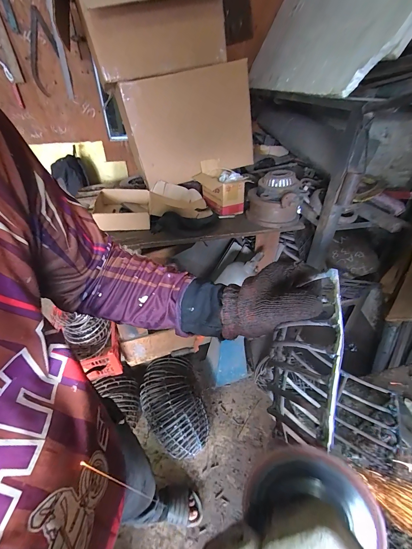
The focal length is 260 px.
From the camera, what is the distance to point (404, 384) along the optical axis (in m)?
0.379

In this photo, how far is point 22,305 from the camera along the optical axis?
0.193m

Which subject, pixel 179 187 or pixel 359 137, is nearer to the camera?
pixel 359 137

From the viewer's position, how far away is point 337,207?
3.073 ft

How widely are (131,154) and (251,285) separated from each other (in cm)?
172.6

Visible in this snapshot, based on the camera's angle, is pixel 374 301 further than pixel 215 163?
Yes

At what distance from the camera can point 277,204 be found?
0.983 m

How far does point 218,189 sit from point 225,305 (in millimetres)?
887

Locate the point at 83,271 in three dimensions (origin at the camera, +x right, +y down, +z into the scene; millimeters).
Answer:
(-140, -3, 297)

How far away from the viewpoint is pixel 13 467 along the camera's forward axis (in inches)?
7.44

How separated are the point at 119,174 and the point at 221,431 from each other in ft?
5.489

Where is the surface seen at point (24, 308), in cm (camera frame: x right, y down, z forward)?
(-13.7, 2.6, 19.5)

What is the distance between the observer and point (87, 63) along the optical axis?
141.1 centimetres

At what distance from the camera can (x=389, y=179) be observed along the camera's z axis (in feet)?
3.815

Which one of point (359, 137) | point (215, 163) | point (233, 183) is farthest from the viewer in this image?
point (215, 163)

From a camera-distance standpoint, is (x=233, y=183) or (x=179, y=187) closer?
(x=233, y=183)

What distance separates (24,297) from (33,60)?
1780 millimetres

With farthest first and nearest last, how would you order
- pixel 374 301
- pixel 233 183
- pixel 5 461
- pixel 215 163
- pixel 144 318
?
1. pixel 374 301
2. pixel 215 163
3. pixel 233 183
4. pixel 144 318
5. pixel 5 461

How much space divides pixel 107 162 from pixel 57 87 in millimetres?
456

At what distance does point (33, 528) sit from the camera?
0.183 metres

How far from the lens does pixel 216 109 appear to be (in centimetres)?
132.9

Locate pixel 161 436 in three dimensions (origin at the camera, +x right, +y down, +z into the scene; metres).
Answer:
(-0.177, 0.641, 1.024)

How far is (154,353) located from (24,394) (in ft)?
3.737
